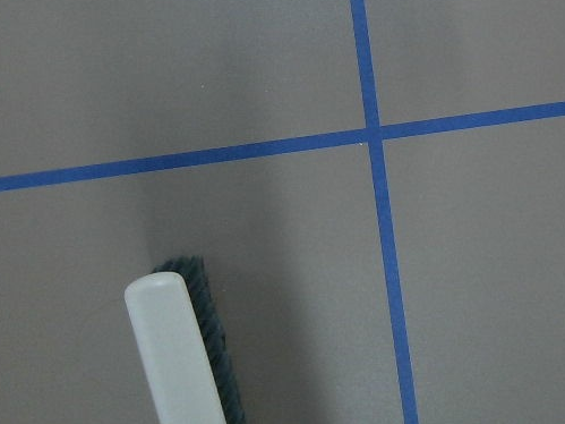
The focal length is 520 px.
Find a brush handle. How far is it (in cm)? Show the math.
Location: (177, 367)
Edge pixels: (143, 368), (204, 350)
Apparent size = sqrt((204 - 143)**2 + (368 - 350)**2) = 64 px
Actual size ~ 3.8 cm
Depth = focal length * actual size / apparent size = 520 * 3.8 / 64 = 30.9 cm
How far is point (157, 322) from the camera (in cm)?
31.8
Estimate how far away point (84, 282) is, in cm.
37.2
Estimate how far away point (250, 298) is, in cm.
37.1
